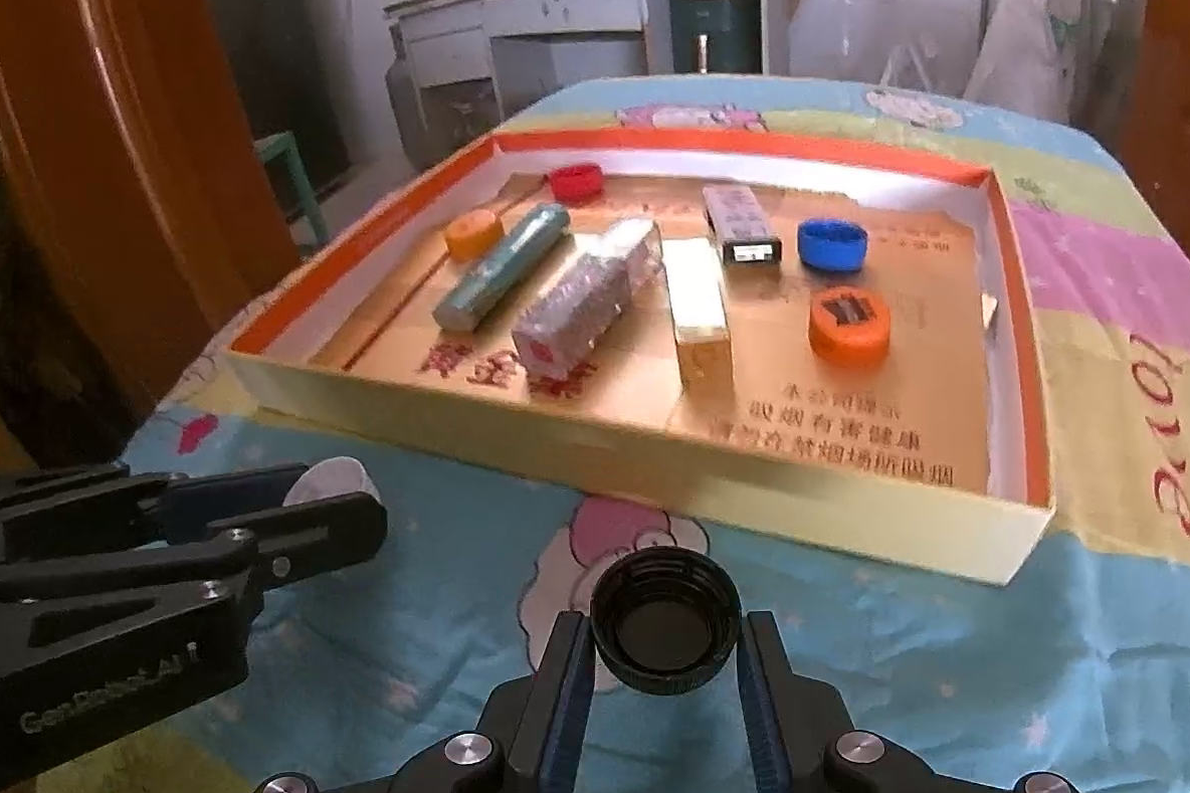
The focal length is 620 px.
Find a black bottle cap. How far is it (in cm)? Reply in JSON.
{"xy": [667, 613], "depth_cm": 12.8}
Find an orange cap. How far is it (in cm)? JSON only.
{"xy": [851, 327], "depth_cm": 20.4}
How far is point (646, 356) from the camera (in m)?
0.223
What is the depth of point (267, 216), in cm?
29.6
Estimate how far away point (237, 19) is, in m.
1.485
